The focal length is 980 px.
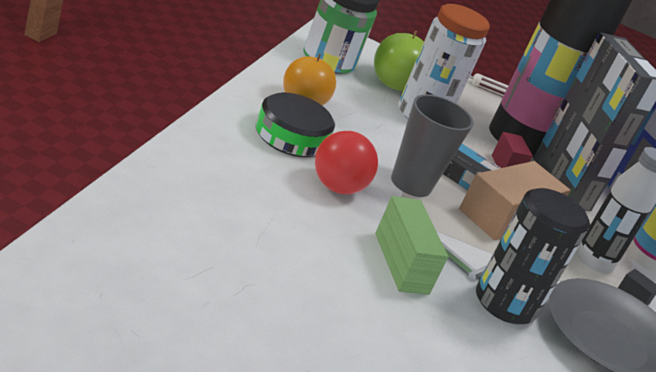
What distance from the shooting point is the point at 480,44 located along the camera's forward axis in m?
1.173

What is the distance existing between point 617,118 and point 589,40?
0.375 feet

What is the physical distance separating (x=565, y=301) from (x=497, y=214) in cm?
12.2

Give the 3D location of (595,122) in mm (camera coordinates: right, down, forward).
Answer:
(312, -74, 1147)

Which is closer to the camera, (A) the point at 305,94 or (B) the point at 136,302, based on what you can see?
(B) the point at 136,302

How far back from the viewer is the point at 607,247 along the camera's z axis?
41.96 inches

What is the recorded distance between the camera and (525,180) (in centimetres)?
109.2

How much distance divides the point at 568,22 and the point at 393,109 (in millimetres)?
238

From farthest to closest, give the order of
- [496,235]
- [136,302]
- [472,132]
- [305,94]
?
[472,132], [305,94], [496,235], [136,302]

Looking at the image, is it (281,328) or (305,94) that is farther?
(305,94)

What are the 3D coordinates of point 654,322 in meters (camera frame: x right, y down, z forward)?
(0.334, 0.139, 1.006)

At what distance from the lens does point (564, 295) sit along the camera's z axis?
3.262 ft

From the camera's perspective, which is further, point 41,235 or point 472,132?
point 472,132

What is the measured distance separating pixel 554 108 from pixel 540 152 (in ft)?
0.197

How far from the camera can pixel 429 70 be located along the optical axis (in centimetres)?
119.0

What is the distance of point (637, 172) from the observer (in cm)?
103.2

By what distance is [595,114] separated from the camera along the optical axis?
1149 mm

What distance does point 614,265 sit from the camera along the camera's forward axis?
108.3 centimetres

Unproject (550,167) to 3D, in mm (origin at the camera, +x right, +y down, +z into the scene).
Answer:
(276, -24, 1220)

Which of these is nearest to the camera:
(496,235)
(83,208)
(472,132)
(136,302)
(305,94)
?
(136,302)

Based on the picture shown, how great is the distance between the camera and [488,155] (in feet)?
4.025

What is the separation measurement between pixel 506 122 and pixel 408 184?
0.783 feet

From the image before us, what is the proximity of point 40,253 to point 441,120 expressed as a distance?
1.563 feet
